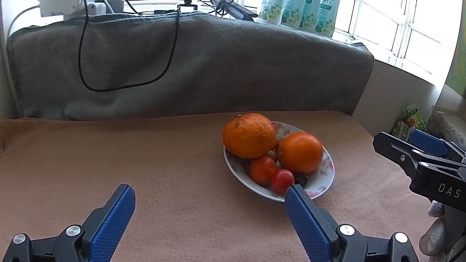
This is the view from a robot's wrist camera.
Q1. Judging by the image, which way, down or up, should the orange near [249, 136] go to reach the floral plate near [320, 180]?
A1. Down

Q2. Getting the orange near [249, 136] to the floral plate near [320, 180] means moving it which way on screen, right or left?
A2. Right

Q3. if the fingers only open to 10 centimetres, is the orange near [249, 136] too wide for them? Answer yes or no.
A3. No

